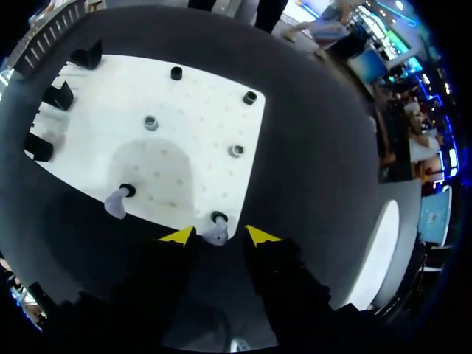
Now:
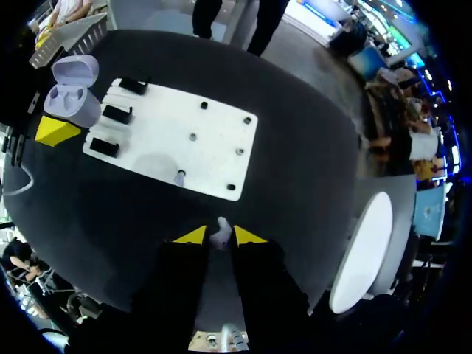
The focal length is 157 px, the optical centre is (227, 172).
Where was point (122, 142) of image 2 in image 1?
[57, 138]
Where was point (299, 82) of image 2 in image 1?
[313, 63]
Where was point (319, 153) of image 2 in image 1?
[345, 156]
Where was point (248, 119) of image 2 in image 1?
[252, 97]
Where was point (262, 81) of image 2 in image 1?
[267, 53]
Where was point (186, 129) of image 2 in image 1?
[142, 110]
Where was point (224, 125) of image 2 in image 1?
[209, 103]
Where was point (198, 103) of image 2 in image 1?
[166, 71]
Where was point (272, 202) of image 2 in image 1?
[287, 233]
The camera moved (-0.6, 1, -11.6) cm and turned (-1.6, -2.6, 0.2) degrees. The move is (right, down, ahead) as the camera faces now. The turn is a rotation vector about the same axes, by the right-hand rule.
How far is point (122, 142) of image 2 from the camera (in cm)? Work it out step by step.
Same point in image 1: (57, 138)
Lens distortion: too large to triangulate
Depth: about 21.3 cm
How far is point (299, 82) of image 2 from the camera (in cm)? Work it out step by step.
Same point in image 1: (313, 63)
Lens distortion: too large to triangulate
Depth: about 31.7 cm
